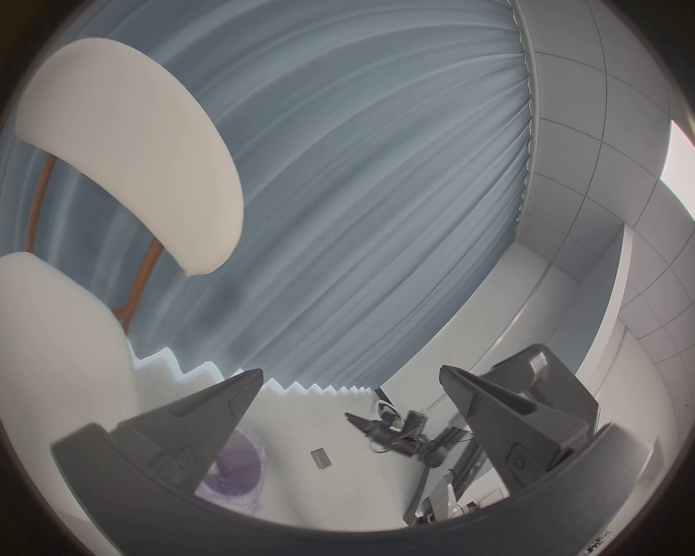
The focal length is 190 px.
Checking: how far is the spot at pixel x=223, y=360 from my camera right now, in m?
About 0.737 m.
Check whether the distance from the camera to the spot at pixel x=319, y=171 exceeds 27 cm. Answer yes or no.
Yes.
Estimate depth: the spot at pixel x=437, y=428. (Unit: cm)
About 157.8 cm.
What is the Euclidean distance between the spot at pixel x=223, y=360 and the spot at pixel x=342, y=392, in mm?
About 1166 mm.
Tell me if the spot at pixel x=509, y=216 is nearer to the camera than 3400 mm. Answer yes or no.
Yes.
